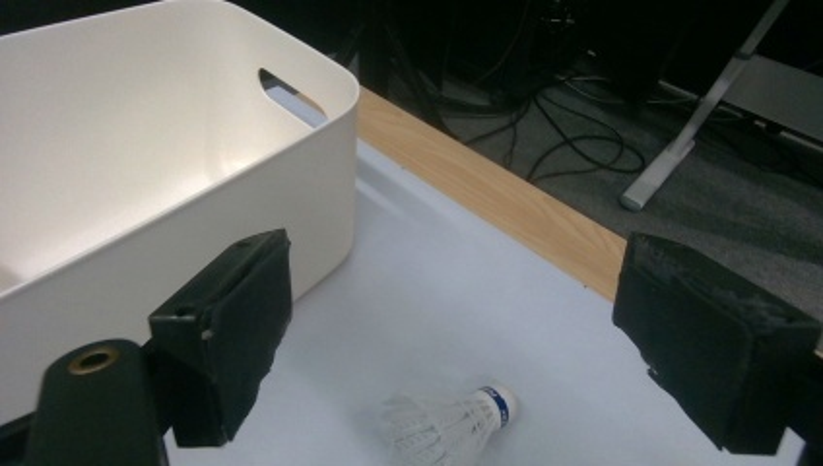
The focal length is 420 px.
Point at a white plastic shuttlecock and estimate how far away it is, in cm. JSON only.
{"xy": [478, 416], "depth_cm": 23.7}
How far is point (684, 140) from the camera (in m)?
1.458
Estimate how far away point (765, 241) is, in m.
1.301
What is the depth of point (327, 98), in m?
0.274
